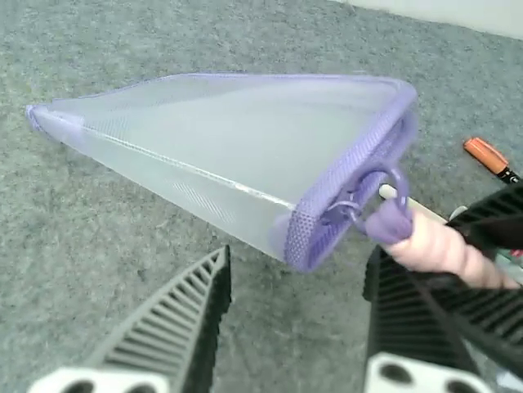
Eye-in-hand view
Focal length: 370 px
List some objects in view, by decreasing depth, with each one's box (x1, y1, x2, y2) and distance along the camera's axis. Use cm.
orange marker: [463, 137, 521, 184]; 35.5 cm
white pen: [379, 184, 447, 224]; 31.5 cm

